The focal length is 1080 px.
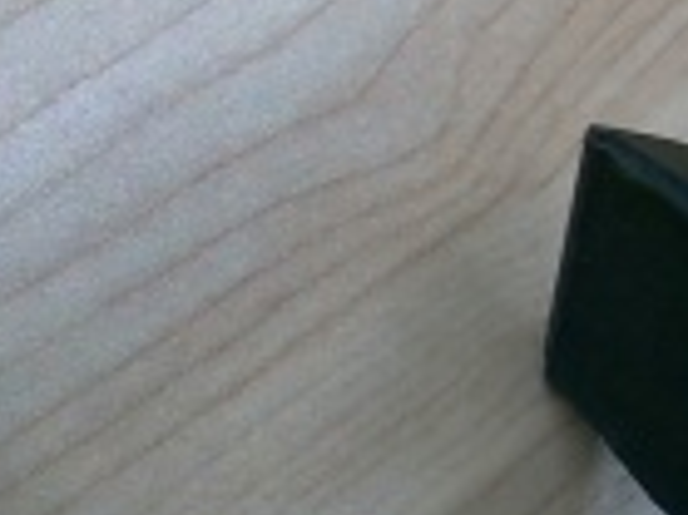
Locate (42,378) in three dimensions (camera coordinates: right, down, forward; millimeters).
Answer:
(-28, 11, 97)

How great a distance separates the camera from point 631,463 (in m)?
0.090

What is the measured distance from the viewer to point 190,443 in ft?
0.323

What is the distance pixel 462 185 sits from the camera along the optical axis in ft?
0.380

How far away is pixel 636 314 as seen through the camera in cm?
8.7

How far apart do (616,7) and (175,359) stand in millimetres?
65

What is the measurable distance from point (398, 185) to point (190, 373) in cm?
3.0

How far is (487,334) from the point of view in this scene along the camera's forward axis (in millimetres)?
110

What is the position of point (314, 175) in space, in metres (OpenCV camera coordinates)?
(-0.004, -0.008, 0.112)

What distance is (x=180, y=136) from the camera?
4.35 inches

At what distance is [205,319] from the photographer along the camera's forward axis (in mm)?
103

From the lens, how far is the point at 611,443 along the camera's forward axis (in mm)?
98

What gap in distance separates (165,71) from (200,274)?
0.023m

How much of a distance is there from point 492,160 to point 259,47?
1.06 inches

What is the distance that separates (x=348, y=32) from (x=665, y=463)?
57 millimetres

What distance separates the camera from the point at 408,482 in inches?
4.02

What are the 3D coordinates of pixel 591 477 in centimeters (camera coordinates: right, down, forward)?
(2.1, 2.0, 10.7)
